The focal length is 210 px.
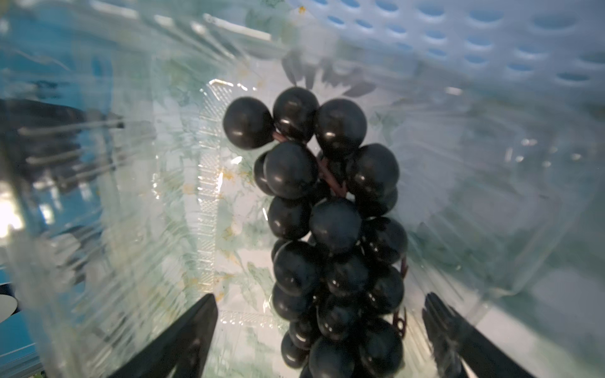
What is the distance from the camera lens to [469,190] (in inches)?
4.18

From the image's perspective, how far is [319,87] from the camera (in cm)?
14.6

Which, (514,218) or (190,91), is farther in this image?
(190,91)

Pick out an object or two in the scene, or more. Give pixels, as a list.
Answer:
- clear container (130, 196)

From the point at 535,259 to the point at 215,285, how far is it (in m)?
0.245

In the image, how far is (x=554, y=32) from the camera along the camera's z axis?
3.50 inches

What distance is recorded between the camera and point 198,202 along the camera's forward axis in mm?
226

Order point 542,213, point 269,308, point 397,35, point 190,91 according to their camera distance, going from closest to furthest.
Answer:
point 542,213 → point 397,35 → point 269,308 → point 190,91

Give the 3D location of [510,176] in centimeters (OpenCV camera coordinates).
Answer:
(9.1, -0.4, 9.8)

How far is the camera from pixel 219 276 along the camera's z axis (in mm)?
214

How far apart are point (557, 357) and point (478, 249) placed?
0.163 feet

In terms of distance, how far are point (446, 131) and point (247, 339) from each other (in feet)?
0.731

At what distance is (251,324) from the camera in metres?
0.192

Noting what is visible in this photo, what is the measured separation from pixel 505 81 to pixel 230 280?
240 millimetres

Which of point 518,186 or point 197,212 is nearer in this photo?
point 518,186

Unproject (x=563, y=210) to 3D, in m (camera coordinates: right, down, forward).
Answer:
(0.106, 0.010, 0.090)

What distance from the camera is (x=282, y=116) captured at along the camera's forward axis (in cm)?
9.2

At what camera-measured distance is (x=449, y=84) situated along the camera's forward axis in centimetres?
10.9
